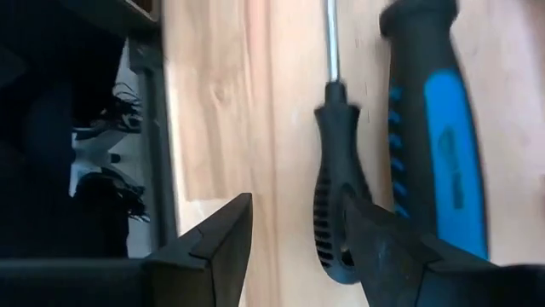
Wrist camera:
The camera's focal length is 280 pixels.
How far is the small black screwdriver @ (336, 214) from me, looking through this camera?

4.7 in.

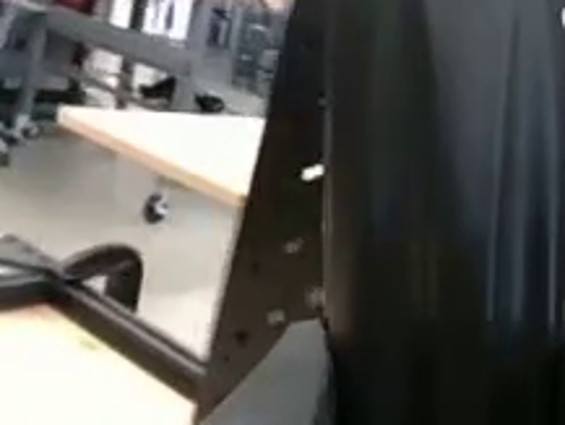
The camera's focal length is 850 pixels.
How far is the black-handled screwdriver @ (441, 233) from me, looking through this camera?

3.5 in.

